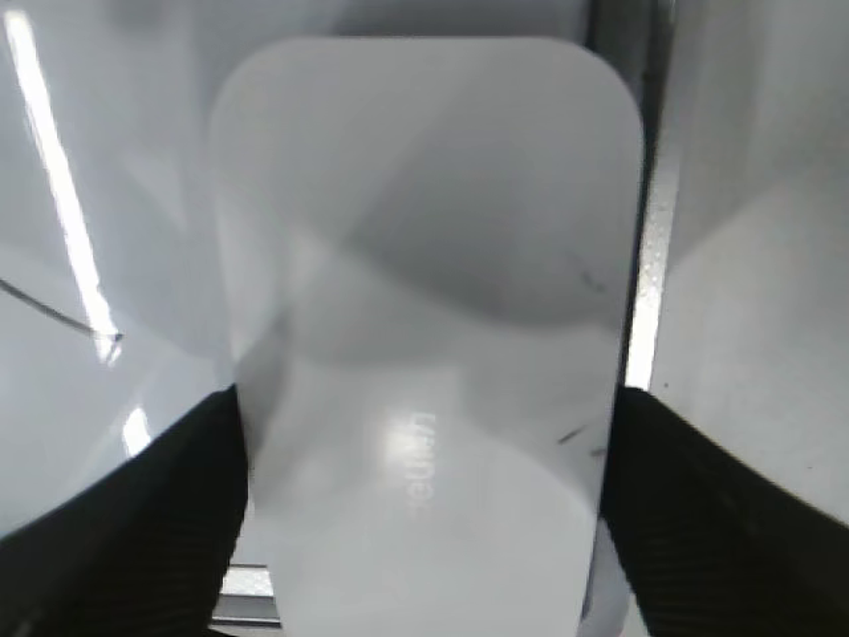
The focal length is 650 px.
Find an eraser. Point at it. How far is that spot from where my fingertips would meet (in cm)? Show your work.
Where the fingertips would meet: at (421, 430), depth ≈ 12.1 cm
Eraser: at (425, 345), depth ≈ 9.9 cm
Ahead = object depth − fingertip depth = 9.9 − 12.1 = -2.2 cm
Right of the fingertips ≈ 0.1 cm
Down from the fingertips ≈ -1.8 cm
Distance = √(ahead² + right² + down²) = √((-2.2)² + 0.1² + (-1.8)²) = 2.8 cm
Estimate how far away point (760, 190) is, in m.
0.126
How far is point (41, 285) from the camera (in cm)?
13.6
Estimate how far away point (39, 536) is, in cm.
7.4
